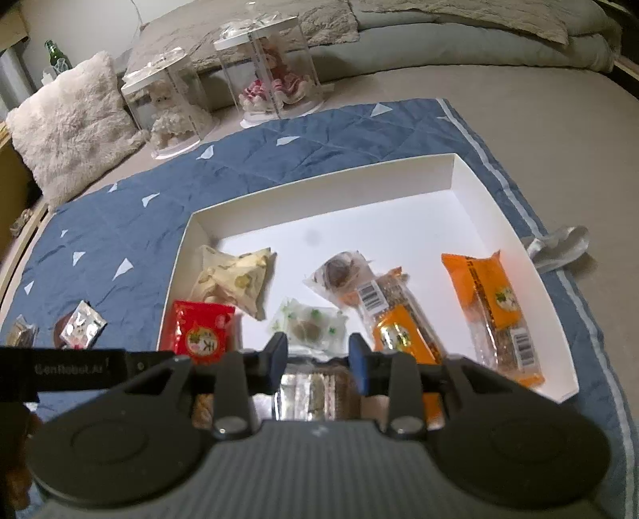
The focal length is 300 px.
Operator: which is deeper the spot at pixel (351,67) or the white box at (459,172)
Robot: spot at pixel (351,67)
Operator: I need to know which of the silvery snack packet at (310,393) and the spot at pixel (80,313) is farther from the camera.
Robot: spot at pixel (80,313)
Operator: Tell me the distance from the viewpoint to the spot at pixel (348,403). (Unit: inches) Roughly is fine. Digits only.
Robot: 8
